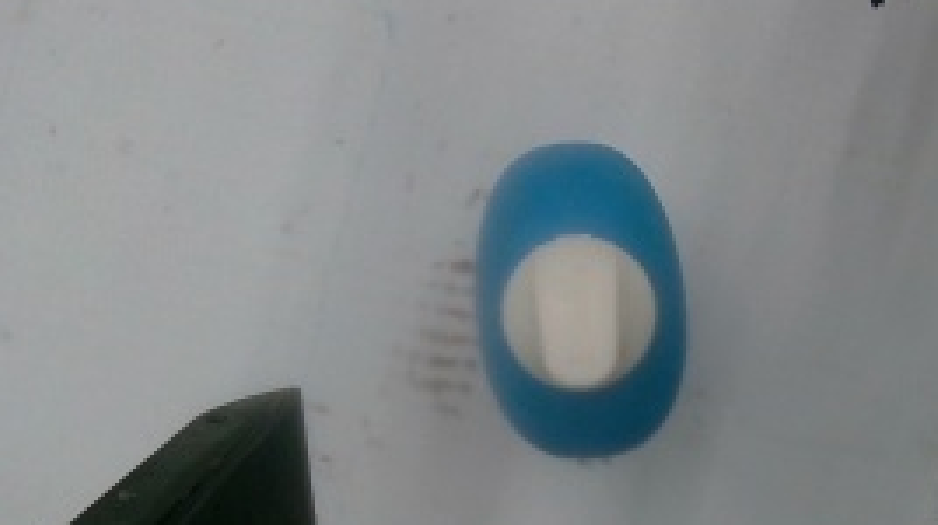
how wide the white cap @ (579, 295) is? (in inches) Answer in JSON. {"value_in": 1.3}
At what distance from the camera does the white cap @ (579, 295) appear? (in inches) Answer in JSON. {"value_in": 6.1}
